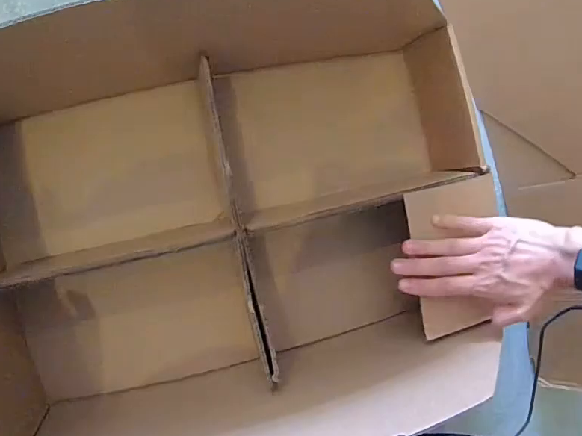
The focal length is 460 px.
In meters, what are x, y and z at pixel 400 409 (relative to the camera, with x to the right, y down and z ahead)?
(0.084, 0.150, 0.328)

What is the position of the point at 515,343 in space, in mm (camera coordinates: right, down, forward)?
(321, 185, 586)

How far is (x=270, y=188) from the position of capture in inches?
18.39

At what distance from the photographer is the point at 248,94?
0.462m

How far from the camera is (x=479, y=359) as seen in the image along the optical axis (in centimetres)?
36.9

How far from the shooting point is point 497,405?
0.578 meters

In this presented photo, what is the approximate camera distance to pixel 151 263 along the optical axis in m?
0.447

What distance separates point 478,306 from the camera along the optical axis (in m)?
0.397

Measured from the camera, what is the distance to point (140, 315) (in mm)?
444

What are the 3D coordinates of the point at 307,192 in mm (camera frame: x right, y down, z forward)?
(17, -26, 466)

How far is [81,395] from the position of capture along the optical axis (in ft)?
1.397

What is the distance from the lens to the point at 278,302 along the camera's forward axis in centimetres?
47.6
